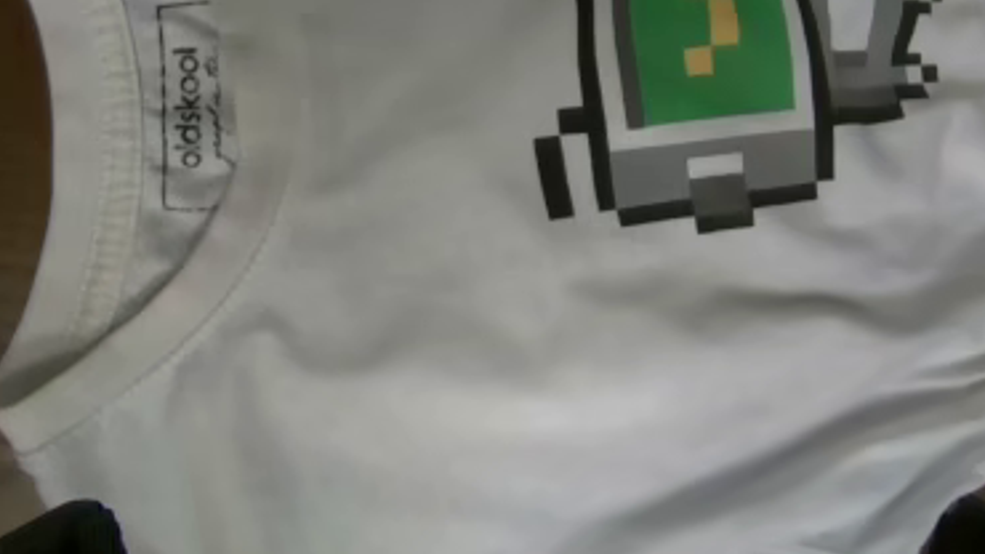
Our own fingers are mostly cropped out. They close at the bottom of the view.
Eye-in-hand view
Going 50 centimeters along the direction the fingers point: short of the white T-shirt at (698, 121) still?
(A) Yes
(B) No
B
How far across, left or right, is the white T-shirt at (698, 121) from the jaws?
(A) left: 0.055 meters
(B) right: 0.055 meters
B
